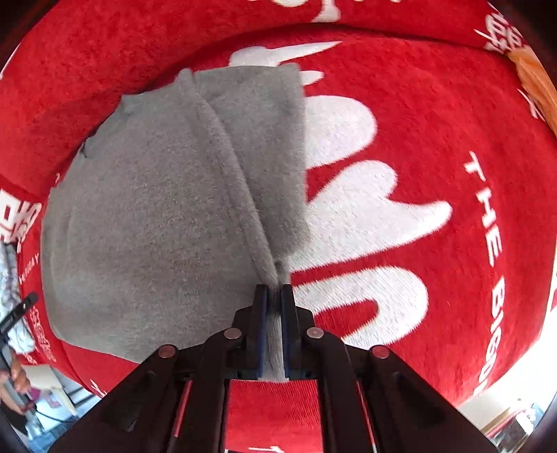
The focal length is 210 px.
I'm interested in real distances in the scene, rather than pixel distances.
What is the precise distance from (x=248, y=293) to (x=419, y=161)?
0.514 feet

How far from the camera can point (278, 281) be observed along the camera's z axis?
0.131m

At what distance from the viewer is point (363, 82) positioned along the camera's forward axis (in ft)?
0.450

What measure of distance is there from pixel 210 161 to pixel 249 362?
0.437ft

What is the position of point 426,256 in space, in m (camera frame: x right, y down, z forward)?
(0.106, 0.014, 0.121)

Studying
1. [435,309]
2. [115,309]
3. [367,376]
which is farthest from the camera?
[115,309]

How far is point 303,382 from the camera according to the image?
0.133m

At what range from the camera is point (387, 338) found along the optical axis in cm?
12.4

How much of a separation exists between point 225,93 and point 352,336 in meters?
0.213

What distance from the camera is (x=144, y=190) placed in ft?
0.528

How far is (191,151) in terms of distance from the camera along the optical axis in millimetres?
151

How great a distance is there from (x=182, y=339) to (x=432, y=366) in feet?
0.687

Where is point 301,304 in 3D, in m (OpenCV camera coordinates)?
(0.018, 0.044, 0.136)

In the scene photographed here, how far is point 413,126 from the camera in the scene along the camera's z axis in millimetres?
128

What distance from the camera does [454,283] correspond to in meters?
0.117

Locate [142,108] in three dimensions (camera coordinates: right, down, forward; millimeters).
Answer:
(-149, -146, 177)

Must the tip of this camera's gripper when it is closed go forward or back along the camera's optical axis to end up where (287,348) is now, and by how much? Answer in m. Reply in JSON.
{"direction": "back", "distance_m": 0.053}

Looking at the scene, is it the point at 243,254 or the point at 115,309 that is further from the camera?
the point at 115,309

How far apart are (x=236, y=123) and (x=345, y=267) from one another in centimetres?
13.0

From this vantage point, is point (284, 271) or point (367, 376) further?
point (284, 271)

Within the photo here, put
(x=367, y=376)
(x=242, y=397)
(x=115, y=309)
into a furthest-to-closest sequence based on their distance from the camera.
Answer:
1. (x=115, y=309)
2. (x=242, y=397)
3. (x=367, y=376)

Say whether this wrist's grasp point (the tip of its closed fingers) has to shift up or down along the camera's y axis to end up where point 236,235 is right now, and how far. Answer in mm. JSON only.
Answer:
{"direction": "up", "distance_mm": 38}

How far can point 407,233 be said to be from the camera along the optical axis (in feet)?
0.408

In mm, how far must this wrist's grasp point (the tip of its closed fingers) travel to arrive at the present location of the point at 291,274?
19

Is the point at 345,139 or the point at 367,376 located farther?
the point at 345,139

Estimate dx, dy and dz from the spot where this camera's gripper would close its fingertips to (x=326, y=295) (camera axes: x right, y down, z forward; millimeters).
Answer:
(33, 1, 3)

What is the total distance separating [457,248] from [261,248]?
5.80 inches
